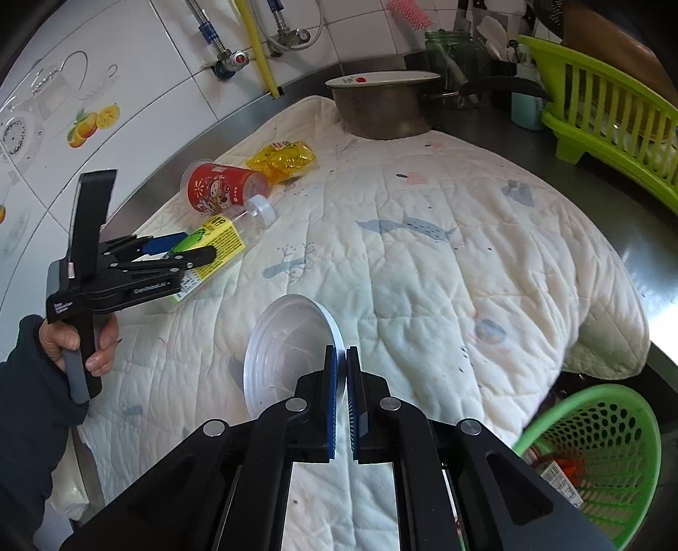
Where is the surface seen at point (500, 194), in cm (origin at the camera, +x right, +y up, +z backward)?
(16.8, 8.6, -22.7)

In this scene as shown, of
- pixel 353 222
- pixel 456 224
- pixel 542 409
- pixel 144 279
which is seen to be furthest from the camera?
pixel 353 222

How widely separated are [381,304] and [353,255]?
0.060m

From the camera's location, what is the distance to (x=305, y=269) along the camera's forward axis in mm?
246

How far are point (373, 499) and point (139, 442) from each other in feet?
0.820

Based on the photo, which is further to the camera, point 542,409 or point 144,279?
point 144,279

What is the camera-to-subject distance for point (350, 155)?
0.358 m

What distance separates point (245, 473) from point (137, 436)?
0.900ft

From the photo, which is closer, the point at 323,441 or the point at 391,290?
the point at 323,441

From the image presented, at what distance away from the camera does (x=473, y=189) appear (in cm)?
24.4

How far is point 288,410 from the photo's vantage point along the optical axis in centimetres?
7.3

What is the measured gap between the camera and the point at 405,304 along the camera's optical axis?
19.3 cm

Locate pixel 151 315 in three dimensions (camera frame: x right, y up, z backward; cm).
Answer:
(-25.3, -5.1, -28.6)

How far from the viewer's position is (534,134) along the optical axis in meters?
0.301

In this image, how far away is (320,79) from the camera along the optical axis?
444 millimetres

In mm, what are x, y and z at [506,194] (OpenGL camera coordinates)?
(176, 87, -226)

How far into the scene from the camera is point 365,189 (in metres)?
0.294

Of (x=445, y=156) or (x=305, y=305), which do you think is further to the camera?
(x=445, y=156)

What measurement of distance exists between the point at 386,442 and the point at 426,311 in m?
0.133

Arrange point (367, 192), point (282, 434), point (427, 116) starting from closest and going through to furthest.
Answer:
point (282, 434), point (367, 192), point (427, 116)

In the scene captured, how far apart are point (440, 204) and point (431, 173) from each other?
0.060 meters

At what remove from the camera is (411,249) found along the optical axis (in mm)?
222

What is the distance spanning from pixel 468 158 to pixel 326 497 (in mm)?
375
